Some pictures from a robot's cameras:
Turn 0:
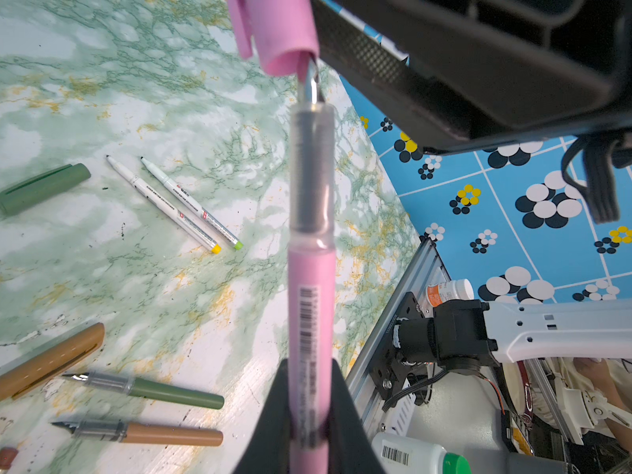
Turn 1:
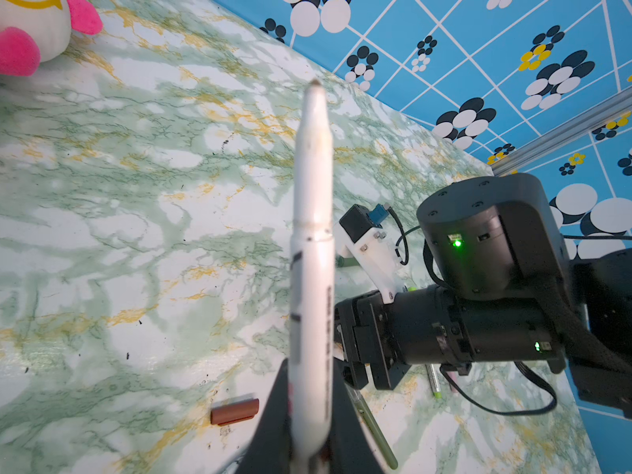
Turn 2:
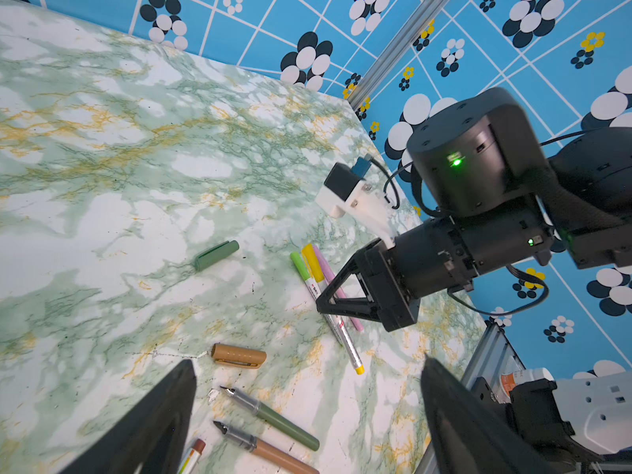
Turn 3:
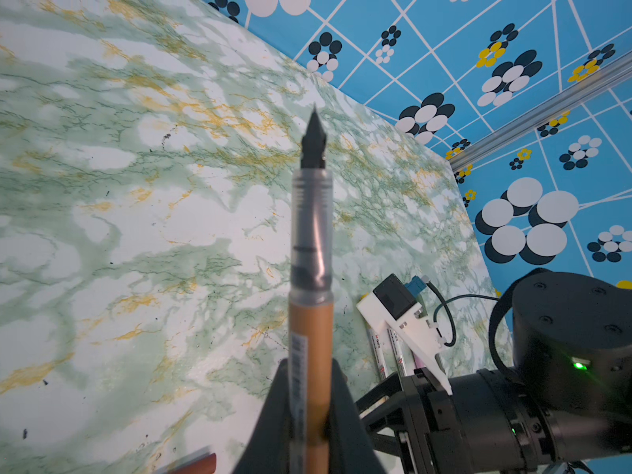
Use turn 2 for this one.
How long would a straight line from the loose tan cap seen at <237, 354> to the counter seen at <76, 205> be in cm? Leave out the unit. 21.3
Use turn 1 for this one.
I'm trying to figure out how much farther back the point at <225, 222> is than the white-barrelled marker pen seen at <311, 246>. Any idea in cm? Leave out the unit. 24.4
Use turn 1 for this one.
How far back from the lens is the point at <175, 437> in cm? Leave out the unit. 22.2
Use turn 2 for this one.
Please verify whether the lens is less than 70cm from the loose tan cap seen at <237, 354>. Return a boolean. True
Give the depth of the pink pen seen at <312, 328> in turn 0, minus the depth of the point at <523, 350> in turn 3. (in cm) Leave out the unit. -11.6
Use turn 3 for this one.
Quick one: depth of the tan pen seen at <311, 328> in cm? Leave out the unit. 6.7
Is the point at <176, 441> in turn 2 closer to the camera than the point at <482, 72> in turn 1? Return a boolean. True
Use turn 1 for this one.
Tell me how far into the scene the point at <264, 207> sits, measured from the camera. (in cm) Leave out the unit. 33.6
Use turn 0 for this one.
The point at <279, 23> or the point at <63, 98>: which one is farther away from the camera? point at <63, 98>
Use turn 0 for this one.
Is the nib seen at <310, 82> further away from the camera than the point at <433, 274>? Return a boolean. False
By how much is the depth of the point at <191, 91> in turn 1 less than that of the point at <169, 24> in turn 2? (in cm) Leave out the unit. 10.6
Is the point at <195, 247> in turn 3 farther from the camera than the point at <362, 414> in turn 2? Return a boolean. False
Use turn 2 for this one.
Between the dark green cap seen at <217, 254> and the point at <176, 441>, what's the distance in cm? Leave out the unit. 24.0
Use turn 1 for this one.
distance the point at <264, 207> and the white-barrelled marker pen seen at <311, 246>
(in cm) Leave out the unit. 28.8
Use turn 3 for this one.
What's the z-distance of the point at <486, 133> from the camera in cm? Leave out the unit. 78.4
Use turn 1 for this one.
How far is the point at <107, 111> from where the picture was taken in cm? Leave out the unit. 26.7
